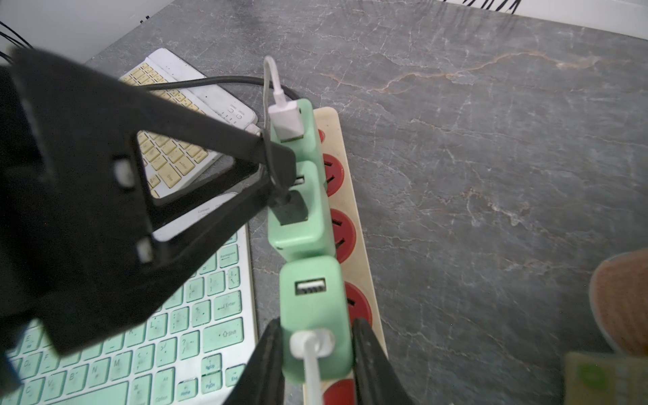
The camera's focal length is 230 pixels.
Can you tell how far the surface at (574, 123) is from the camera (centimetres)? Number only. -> 18
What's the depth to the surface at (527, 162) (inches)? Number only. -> 7
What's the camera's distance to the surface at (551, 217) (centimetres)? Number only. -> 16
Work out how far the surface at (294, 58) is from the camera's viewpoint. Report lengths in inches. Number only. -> 11
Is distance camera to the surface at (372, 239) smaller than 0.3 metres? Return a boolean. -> true
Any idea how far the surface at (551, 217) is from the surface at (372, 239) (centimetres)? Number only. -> 12
